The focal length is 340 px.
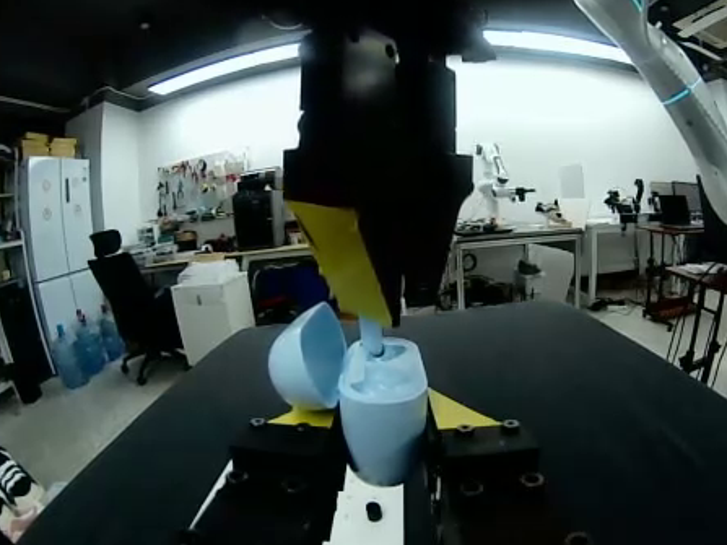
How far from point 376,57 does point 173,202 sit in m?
3.82

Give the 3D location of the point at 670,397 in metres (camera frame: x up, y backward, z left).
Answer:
(-0.143, -0.244, -0.333)

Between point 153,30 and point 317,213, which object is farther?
point 153,30

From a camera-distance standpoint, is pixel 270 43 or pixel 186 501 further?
pixel 270 43

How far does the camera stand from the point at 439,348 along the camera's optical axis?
1.659 ft

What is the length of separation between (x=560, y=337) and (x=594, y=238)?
2566mm

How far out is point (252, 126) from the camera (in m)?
3.04

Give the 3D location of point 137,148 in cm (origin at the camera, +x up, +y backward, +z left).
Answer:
(140.9, -320.2, 268.2)

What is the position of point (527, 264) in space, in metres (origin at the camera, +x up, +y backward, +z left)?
(0.067, -2.798, -1.449)

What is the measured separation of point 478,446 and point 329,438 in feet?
0.13

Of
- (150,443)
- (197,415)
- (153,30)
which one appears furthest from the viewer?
(153,30)

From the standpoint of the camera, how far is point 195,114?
3.09 meters

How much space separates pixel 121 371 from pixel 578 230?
11.948ft

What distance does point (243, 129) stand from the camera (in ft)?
10.02

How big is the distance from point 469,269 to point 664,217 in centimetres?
172.1

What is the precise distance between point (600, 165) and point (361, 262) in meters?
3.65

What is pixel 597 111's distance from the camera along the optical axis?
2610mm

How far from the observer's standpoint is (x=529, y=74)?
2.67 metres

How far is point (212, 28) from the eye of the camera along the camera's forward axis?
94.77 inches

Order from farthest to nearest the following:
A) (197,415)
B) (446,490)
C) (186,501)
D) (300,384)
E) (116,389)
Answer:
(116,389) → (197,415) → (186,501) → (300,384) → (446,490)

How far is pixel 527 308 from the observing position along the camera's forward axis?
62.3 centimetres

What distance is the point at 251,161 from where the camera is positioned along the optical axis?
10.129ft

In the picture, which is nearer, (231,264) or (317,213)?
(317,213)
